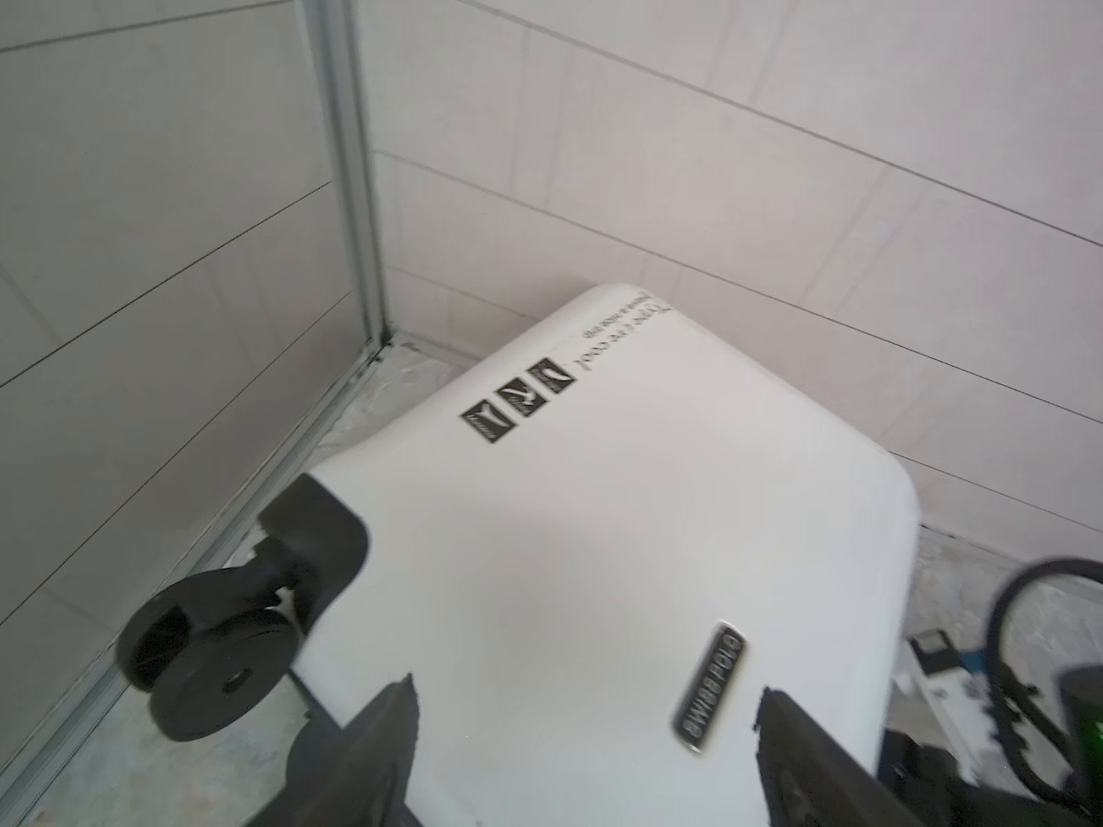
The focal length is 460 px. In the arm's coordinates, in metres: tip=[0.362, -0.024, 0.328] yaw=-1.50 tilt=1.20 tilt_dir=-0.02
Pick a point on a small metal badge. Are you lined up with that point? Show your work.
Small metal badge: at (709, 688)
Going straight down, the gripper lands at: (514, 788)
Gap right in the picture ≈ 0.085 m
Gap up in the picture ≈ 0.036 m
Picture right, in the arm's axes = (cos(yaw), sin(yaw)) = (cos(-1.50), sin(-1.50)) = (0.071, -0.997)
Picture up, in the arm's axes = (-sin(yaw), cos(yaw)) = (0.997, 0.071)
Move = gap right × picture right + gap up × picture up = 0.085 × (0.071, -0.997) + 0.036 × (0.997, 0.071) = (0.042, -0.082) m
New position = tip + move = (0.362, -0.024) + (0.042, -0.082) = (0.404, -0.106) m
Length of the move = √(0.042² + (-0.082)²) = 0.092 m
Lined up (within 0.02 m)? 0.092 ≥ 0.02, so no
